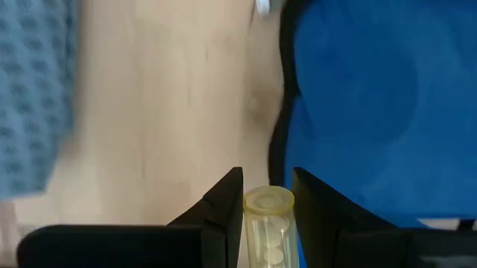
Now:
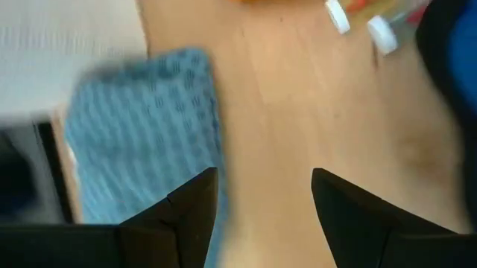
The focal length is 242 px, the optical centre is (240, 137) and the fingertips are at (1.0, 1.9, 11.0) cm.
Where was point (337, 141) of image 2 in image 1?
[202, 79]
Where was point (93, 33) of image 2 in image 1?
out of view
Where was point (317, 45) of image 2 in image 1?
out of view
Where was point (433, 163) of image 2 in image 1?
[262, 116]
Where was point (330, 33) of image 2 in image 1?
out of view
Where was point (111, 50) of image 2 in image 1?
out of view
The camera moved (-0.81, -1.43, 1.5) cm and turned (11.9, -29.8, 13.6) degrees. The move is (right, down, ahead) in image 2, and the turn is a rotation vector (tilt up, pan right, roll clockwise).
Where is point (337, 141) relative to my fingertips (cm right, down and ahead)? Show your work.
Same point in image 1: (202, 79)
Lens distortion: small
Without the rotation = (202, 79) rotated by (-11.9, 29.8, -13.6) degrees = (324, 125)
Shift in y = 125 − 141 = -16 px
Pixels from centre = 125 − 137 = -12 px
Depth = (focal length × move down − pixels from centre × move ahead) ÷ shift = (242 × (-1.43) − (-12) × 1.5) ÷ (-16) = (-346.06 − (-18)) ÷ (-16) = -328.06 ÷ (-16) = 20.5 cm
Right of the camera = (x − centre x) × depth ÷ focal length = (337 − 240) × 20.5 ÷ 242 = 8.2 cm
Down from the camera = (y − centre y) × depth ÷ focal length = (141 − 137) × 20.5 ÷ 242 = 0.3 cm
Offset = (right, down, depth) − fingertips = (8.2, 0.3, 20.5) − (1.0, 1.9, 11.0) = (7.2, -1.6, 9.5) cm
Would the fingertips close on that exact spot? no
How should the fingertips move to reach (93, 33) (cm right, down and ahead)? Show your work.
Same point in image 1: out of view, so can't triangulate
Estimated depth ≈ 24.5 cm
Right of the camera ≈ -15.1 cm
Down from the camera ≈ -10.7 cm
Offset = (right, down, depth) − fingertips = (-15.1, -10.7, 24.5) − (1.0, 1.9, 11.0) = (-16.1, -12.6, 13.5) cm
Would the fingertips close on that exact spot? no
